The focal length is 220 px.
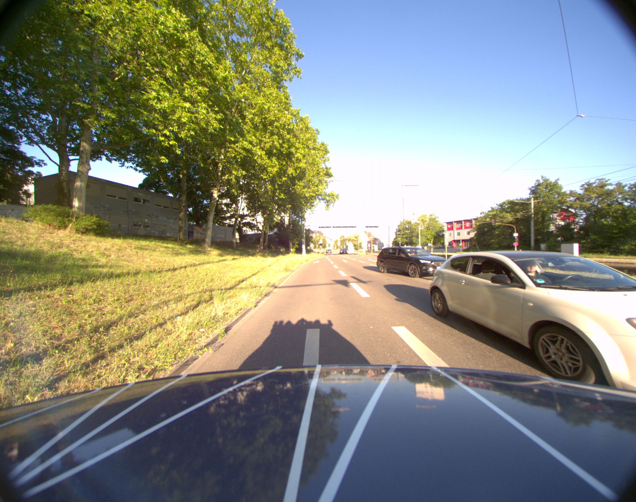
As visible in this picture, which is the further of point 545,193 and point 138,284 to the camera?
point 545,193

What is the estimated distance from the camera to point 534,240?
4753 centimetres

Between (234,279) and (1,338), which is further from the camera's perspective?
(234,279)

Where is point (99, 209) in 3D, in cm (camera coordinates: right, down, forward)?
(-2216, -446, 2256)

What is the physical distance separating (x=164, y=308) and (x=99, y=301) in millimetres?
1356

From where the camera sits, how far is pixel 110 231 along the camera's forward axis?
38.9 feet

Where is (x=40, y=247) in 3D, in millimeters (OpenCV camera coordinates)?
(-9561, -191, 7652)

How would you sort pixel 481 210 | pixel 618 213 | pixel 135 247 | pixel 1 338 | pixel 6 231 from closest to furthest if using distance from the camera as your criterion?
pixel 1 338, pixel 6 231, pixel 135 247, pixel 618 213, pixel 481 210

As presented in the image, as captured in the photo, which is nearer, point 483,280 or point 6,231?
point 483,280

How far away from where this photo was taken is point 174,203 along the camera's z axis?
1190 inches

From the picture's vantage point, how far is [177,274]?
9729mm

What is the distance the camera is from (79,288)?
5732 millimetres

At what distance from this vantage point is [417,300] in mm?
7157

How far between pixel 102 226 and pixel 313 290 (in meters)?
11.7

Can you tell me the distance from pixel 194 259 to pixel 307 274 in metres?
7.22

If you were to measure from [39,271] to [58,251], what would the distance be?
3002mm

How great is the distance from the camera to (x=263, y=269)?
16.4 metres

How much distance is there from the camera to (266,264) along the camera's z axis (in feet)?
67.5

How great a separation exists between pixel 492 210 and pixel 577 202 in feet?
59.5

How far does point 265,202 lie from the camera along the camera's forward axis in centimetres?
2270

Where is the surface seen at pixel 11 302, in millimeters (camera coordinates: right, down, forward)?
(-5978, 958, 4337)

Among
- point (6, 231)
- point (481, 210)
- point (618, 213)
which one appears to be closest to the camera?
point (6, 231)

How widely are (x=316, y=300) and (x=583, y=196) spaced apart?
165ft
